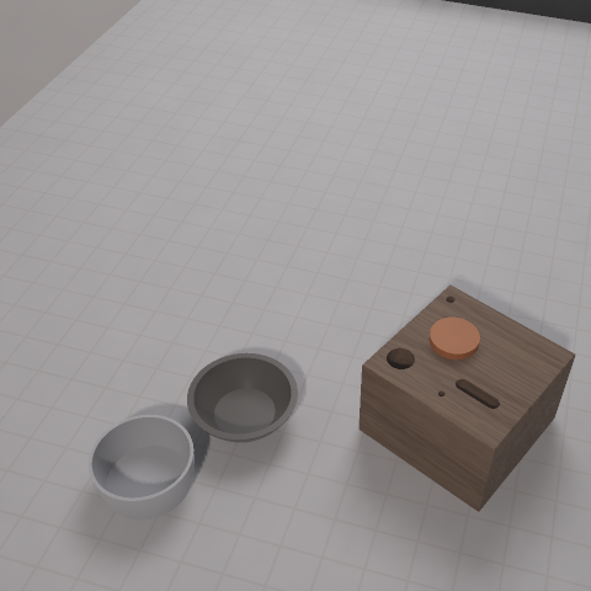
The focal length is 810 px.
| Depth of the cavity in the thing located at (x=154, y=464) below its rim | 2.9 centimeters |
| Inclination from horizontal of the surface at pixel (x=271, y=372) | 62° |
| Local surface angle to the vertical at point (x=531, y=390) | 90° |
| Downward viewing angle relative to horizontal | 44° |
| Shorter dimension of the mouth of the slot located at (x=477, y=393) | 1.0 centimeters |
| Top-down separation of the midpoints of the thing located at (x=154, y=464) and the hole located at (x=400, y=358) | 18.2 centimeters |
